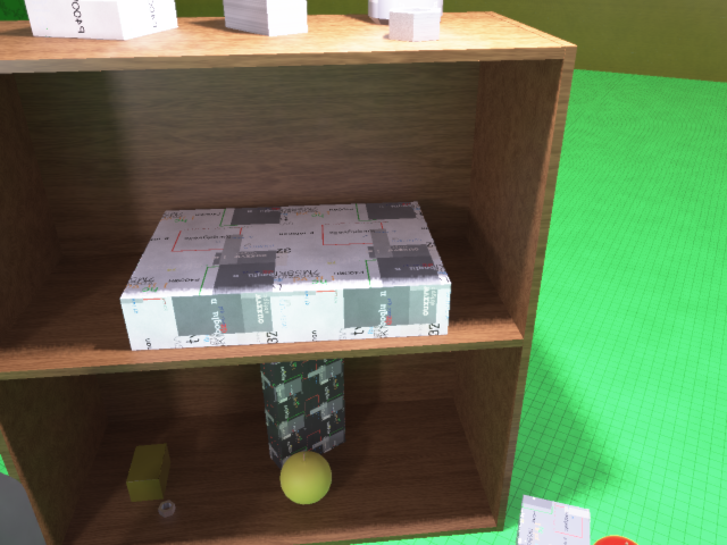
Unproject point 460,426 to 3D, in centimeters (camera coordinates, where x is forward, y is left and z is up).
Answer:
(83.3, -13.1, -20.8)

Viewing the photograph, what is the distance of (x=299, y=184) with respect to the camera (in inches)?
27.83

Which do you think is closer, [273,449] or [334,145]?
[334,145]

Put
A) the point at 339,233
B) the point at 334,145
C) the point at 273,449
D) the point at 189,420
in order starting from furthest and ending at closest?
the point at 189,420, the point at 273,449, the point at 334,145, the point at 339,233

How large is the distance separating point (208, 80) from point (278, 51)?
236mm

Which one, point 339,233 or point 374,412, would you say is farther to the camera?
point 374,412

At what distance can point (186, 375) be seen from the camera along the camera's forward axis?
0.820 metres

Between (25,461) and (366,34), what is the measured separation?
0.515 metres

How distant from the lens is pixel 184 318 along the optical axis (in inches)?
21.41

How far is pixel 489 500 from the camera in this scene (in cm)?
71.8

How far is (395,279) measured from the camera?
55.3cm

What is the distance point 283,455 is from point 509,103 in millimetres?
478

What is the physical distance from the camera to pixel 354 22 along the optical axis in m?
0.574

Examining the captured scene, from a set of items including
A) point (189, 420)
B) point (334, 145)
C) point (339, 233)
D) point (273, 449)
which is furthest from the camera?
point (189, 420)

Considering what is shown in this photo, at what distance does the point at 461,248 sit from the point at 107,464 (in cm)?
51.9

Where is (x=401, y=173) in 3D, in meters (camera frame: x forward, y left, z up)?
(0.712, -0.044, 0.115)

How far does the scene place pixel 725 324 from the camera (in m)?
1.059

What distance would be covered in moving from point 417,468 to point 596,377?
0.342 m

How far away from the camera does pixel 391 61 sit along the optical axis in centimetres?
43.8

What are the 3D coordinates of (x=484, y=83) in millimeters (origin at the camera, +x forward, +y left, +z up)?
(648, -127, 199)

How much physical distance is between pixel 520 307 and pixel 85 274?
0.468 metres

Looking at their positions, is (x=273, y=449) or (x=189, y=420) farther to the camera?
(x=189, y=420)

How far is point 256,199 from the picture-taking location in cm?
71.1
